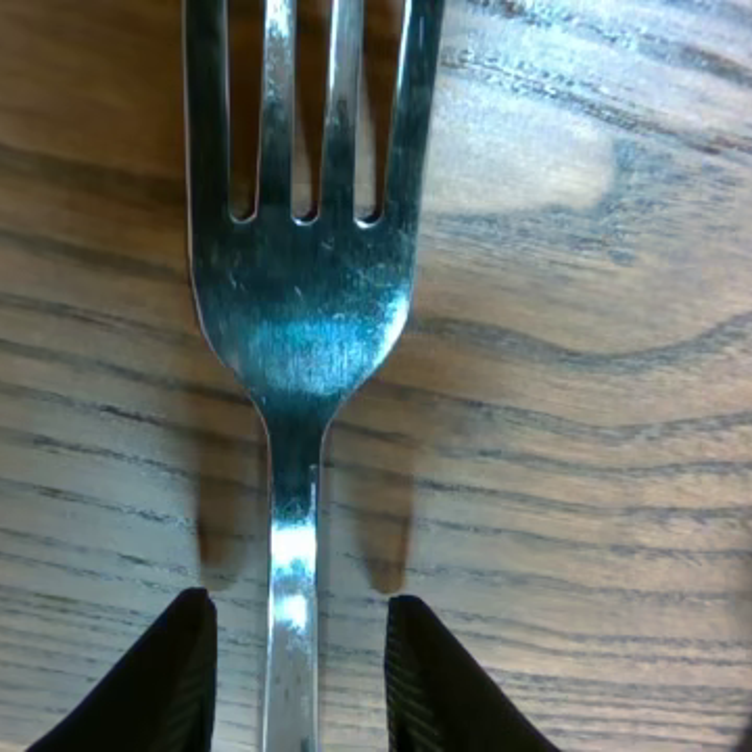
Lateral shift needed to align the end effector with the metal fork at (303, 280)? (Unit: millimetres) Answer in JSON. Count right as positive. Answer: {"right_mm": 1}
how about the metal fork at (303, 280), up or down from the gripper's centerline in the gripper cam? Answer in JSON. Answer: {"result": "up"}
